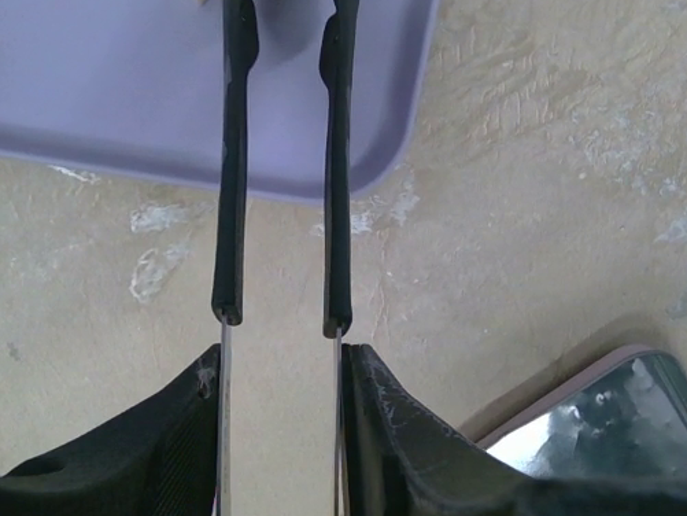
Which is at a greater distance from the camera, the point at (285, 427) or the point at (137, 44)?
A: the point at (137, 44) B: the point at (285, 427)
B

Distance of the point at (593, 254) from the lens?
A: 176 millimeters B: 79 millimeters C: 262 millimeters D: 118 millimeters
C

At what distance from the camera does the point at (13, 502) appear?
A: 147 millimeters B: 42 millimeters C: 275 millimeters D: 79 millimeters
B

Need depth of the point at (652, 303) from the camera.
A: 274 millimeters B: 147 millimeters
A

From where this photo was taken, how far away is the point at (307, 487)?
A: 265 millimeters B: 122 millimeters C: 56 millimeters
A

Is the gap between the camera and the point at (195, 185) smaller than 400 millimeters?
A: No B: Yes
B

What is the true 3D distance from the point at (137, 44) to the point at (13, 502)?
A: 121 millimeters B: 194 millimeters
B

